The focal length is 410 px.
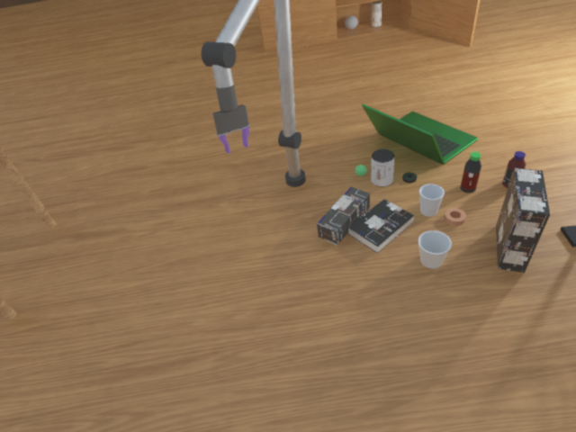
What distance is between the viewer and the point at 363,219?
126.3cm

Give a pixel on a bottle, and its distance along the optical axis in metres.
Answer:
[471,173], 1.273 metres

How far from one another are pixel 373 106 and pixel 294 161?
597 millimetres

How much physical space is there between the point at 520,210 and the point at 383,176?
18.91 inches

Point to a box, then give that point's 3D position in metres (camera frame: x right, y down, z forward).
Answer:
(521, 220), at (0.553, 0.010, 0.972)

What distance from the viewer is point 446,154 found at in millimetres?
1463

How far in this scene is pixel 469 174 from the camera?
127.9cm

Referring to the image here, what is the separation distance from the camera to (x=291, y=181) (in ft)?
4.72

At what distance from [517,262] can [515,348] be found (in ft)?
0.77

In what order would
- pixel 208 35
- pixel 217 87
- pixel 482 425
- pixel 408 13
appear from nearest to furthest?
pixel 482 425 < pixel 217 87 < pixel 408 13 < pixel 208 35

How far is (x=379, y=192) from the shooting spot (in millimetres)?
1384

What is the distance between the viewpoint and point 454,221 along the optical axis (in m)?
1.22

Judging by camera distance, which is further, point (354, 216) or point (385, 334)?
point (354, 216)

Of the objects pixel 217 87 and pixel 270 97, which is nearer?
pixel 217 87

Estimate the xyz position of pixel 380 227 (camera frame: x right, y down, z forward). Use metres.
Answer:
(0.277, 0.034, 1.230)

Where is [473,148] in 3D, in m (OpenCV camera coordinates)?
(0.675, -0.247, 1.491)

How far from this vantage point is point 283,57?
3.881 feet

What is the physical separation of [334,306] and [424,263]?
0.28 meters

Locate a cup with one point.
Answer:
[434,245]

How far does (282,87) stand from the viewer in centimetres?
124.0
